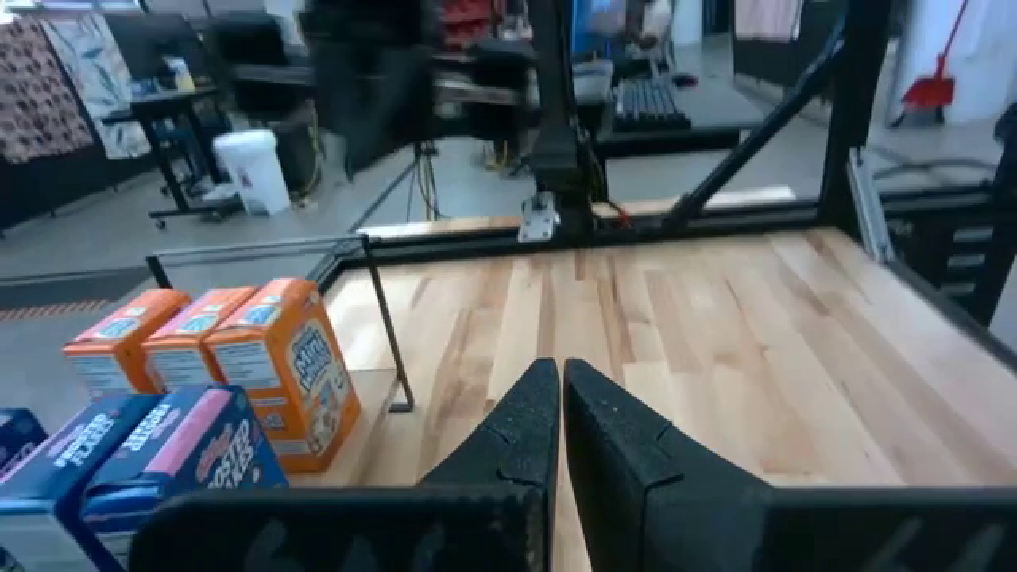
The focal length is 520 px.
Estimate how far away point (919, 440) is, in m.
0.380
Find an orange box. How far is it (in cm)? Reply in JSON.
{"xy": [274, 343], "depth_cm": 32.9}
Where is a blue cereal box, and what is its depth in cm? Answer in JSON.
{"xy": [196, 447], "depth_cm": 23.3}
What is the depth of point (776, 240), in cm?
70.0
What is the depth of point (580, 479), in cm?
8.8
